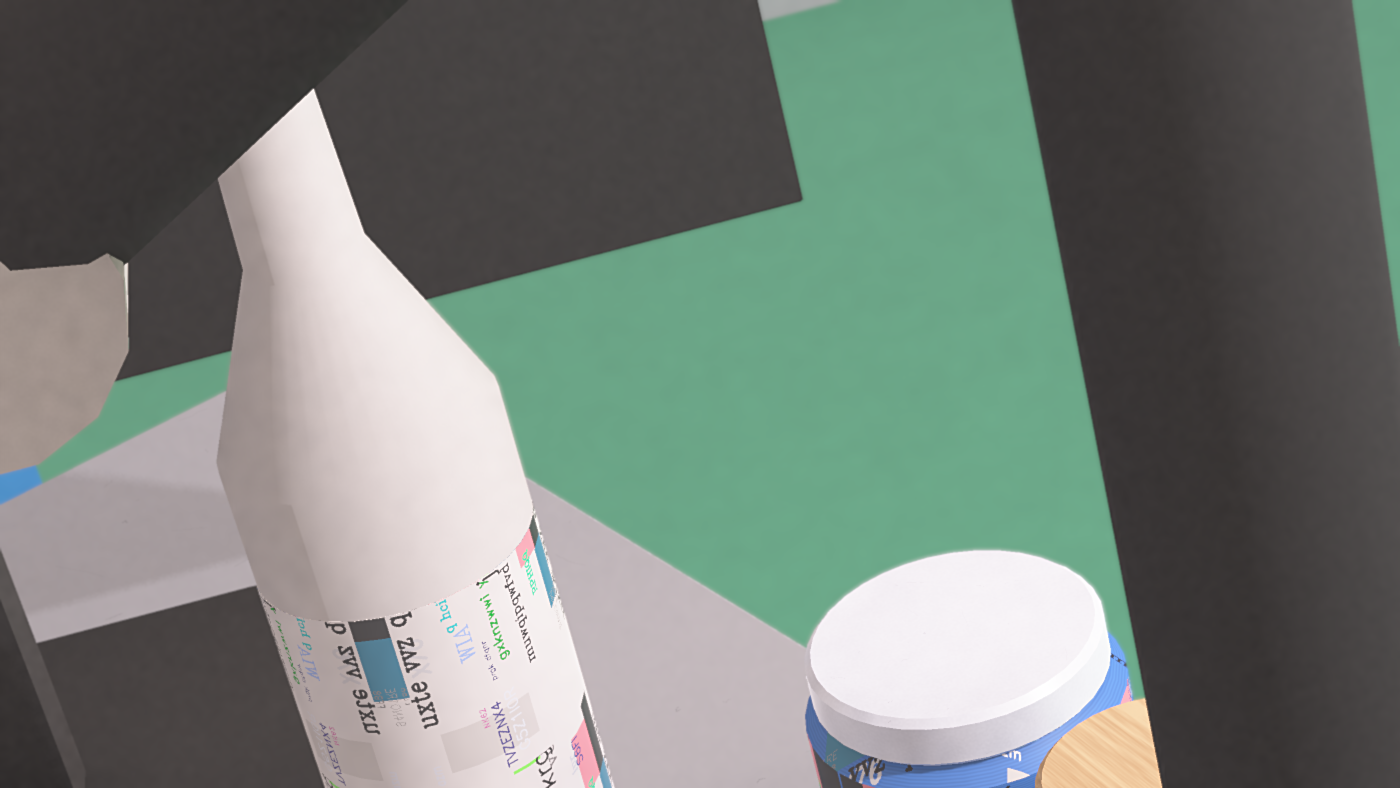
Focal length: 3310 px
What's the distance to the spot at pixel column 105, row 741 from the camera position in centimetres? 108.7
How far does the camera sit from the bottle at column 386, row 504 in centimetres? 83.1
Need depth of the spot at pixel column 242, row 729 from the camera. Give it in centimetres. 107.6
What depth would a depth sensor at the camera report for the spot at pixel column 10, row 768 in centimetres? 104.1
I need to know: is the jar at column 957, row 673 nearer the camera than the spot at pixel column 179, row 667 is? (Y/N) Y
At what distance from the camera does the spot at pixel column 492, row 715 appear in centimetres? 86.7
